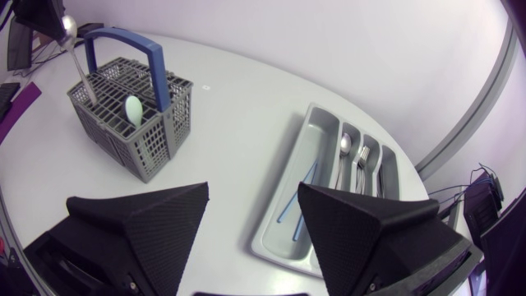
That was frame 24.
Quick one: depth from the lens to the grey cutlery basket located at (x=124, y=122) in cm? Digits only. 19.6
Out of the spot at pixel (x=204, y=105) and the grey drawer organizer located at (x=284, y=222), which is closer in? grey drawer organizer located at (x=284, y=222)
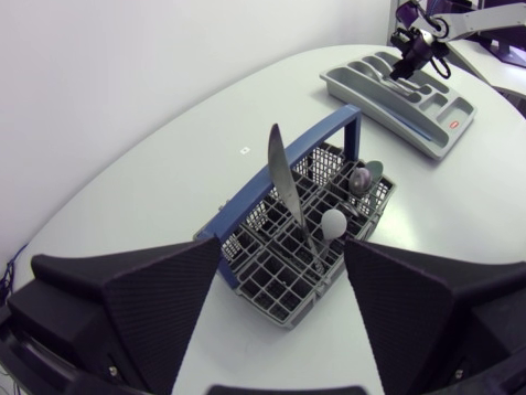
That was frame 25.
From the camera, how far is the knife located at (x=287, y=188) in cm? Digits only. 20.0
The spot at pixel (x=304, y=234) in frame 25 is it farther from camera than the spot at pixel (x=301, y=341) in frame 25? No
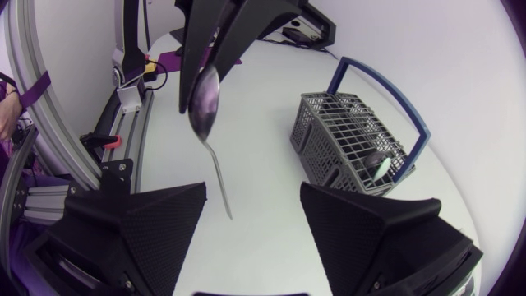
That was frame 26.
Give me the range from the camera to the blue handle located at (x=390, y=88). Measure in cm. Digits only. 20.4
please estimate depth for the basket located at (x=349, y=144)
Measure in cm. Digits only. 25.4
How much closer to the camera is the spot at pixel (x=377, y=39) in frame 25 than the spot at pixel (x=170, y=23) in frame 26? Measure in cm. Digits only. 108.3
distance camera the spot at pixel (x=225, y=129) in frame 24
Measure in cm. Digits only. 39.4
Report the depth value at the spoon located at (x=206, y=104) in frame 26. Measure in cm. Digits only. 8.5
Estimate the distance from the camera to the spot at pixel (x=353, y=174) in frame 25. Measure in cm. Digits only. 27.0
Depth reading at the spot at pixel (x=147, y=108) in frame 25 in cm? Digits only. 59.4
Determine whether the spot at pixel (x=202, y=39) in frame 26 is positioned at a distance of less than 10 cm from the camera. Yes
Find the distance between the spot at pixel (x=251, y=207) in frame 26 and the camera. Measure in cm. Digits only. 29.9
